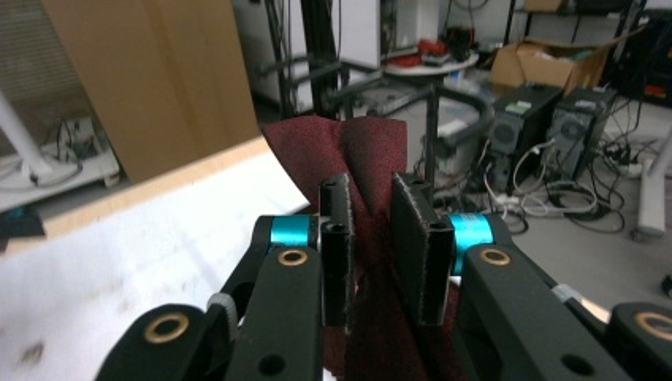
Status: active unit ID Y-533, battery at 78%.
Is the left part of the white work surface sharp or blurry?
Somewhat blurry
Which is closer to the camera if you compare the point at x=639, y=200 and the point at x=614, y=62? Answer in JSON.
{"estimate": "point at x=639, y=200"}
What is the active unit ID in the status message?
The active unit ID is Y-533.
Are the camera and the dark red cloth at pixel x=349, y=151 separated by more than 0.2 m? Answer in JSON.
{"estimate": false}
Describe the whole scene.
A black two-fingered gripper is pinching a dark red cloth above a white work surface. Behind it is a cluttered room with a large brown panel, an open cardboard box, black electronic equipment and many tangled cables on a grey floor.
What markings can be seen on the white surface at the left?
Faint smudges and a darker brownish stain
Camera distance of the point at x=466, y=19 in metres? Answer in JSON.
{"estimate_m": 3.05}
